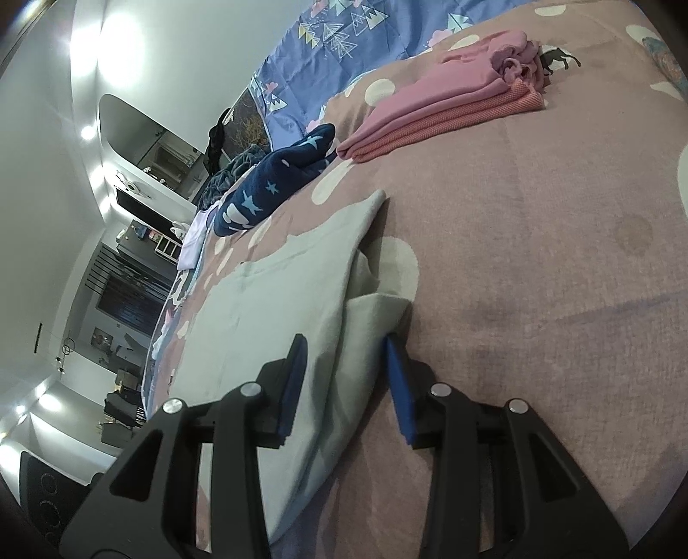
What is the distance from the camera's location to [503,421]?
0.193ft

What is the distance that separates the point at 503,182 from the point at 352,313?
0.322 ft

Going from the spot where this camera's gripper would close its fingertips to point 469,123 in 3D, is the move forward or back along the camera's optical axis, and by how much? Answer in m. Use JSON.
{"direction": "forward", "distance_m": 0.028}

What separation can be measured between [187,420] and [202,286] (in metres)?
0.780

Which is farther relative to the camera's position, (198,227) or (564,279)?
(198,227)

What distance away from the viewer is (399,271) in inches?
5.20

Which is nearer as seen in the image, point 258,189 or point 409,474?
point 409,474

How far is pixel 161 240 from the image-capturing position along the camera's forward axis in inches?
151.05

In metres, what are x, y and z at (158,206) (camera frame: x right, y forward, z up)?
(-2.624, 2.959, 0.927)

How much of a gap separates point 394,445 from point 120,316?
240.43 inches

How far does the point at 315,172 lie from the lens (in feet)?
1.429

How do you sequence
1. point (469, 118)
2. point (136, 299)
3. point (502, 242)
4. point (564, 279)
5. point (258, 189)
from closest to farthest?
point (564, 279), point (502, 242), point (469, 118), point (258, 189), point (136, 299)

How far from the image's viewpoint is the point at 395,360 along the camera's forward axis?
0.312 feet

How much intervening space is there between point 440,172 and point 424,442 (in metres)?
0.146

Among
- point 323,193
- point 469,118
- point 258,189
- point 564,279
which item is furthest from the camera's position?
point 258,189

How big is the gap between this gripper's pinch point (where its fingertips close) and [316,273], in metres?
0.063

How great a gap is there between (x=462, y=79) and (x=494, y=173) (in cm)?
12.4

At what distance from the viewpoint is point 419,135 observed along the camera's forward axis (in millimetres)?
194

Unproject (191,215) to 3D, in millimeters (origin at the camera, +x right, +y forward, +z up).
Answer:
(-1996, 2982, 742)

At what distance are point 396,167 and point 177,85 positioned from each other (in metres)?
1.949

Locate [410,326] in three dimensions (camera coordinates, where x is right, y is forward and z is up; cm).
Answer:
(2.9, 11.1, -2.3)

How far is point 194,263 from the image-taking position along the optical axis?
954 mm

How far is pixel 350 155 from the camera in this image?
25.6 centimetres

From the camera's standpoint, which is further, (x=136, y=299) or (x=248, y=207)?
(x=136, y=299)

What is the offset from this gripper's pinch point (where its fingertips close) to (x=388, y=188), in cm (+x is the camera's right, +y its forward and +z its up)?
(3.0, 5.2, 9.7)

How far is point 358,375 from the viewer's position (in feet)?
0.356

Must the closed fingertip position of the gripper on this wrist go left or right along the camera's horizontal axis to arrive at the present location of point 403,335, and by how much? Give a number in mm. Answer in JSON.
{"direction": "right", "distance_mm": 25}
